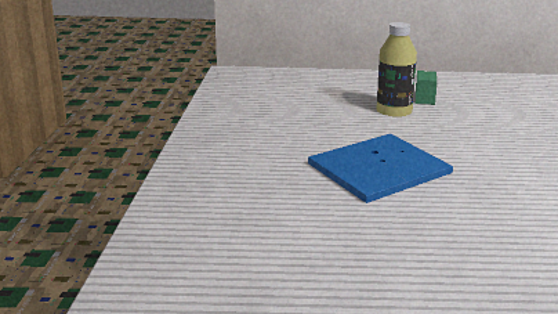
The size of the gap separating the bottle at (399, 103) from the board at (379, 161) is 84 mm.
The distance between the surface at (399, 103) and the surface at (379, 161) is 175 mm.
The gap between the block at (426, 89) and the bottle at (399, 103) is 17 mm.
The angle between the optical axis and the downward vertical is 64 degrees.
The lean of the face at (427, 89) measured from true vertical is 0 degrees.
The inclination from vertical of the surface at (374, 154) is 89 degrees.
